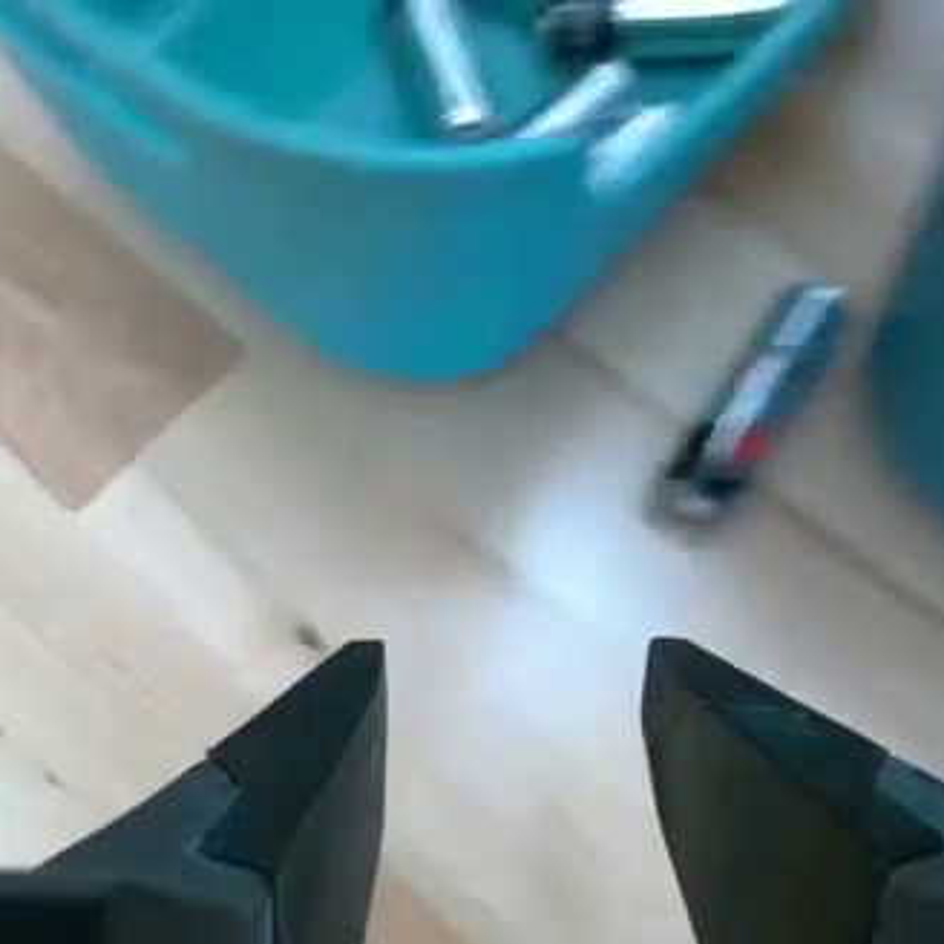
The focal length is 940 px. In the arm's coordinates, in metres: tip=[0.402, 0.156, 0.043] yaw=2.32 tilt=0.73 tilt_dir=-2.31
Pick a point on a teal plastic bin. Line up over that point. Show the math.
Teal plastic bin: pixel (415, 246)
Spot straight below the gripper: (503, 747)
Gap right in the picture ≈ -0.010 m
Gap up in the picture ≈ 0.052 m
Picture right, in the arm's axes = (cos(yaw), sin(yaw)) = (cos(2.32), sin(2.32)) = (-0.681, 0.732)
Picture up, in the arm's axes = (-sin(yaw), cos(yaw)) = (-0.732, -0.681)
Move = gap right * picture right + gap up * picture up = -0.010 * (-0.681, 0.732) + 0.052 * (-0.732, -0.681) = (-0.031, -0.043) m
Goal = tip + move = (0.402, 0.156) + (-0.031, -0.043) = (0.371, 0.113) m
Distance to move = sqrt((-0.031)^2 + (-0.043)^2) = 0.053 m
Lined up before the move (within 0.02 m)? 0.053 >= 0.02, so no
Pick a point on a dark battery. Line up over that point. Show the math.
Dark battery: pixel (729, 444)
Spot straight below the gripper: (503, 747)
Gap right in the picture ≈ 0.042 m
Gap up in the picture ≈ 0.052 m
Picture right, in the arm's axes = (cos(yaw), sin(yaw)) = (cos(2.32), sin(2.32)) = (-0.681, 0.732)
Picture up, in the arm's axes = (-sin(yaw), cos(yaw)) = (-0.732, -0.681)
Move = gap right * picture right + gap up * picture up = 0.042 * (-0.681, 0.732) + 0.052 * (-0.732, -0.681) = (-0.067, -0.005) m
Goal = tip + move = (0.402, 0.156) + (-0.067, -0.005) = (0.335, 0.151) m
Distance to move = sqrt((-0.067)^2 + (-0.005)^2) = 0.067 m
Lined up before the move (within 0.02 m)? 0.067 >= 0.02, so no
